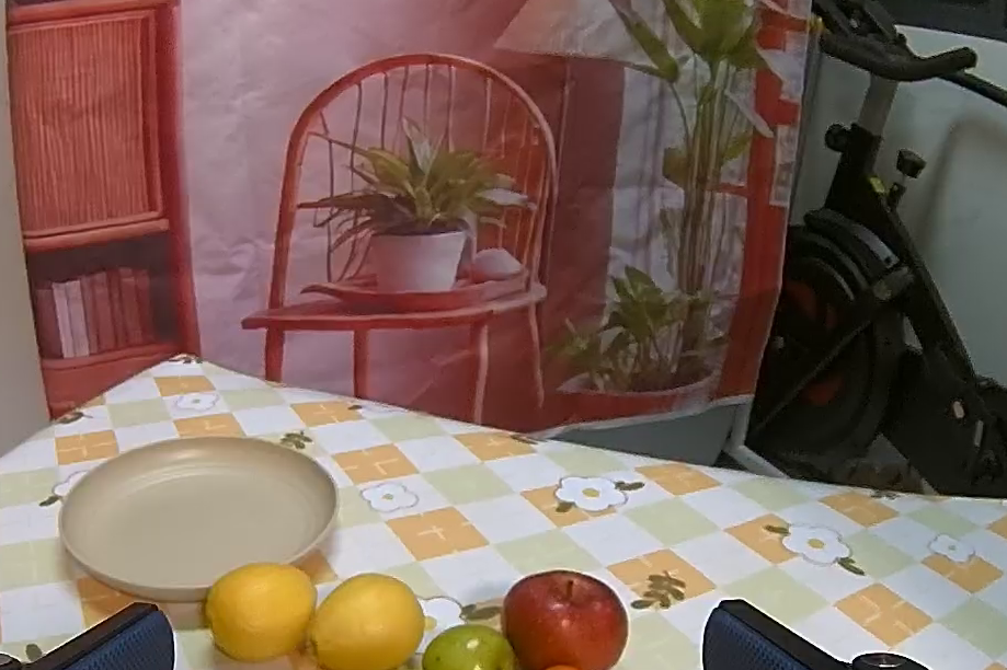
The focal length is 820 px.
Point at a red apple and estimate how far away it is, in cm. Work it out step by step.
Location: (563, 617)
Edges: (503, 619), (627, 626)
Apparent size = sqrt((627 - 503)^2 + (626 - 619)^2) = 124 px
Real size: about 6.6 cm
Depth = focal length * real size / apparent size = 820 * 6.6 / 124 = 43.6 cm
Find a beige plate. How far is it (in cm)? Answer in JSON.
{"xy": [161, 519], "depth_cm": 56.2}
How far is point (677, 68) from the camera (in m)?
1.168
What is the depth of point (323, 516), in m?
0.561
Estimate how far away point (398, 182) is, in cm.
107.3
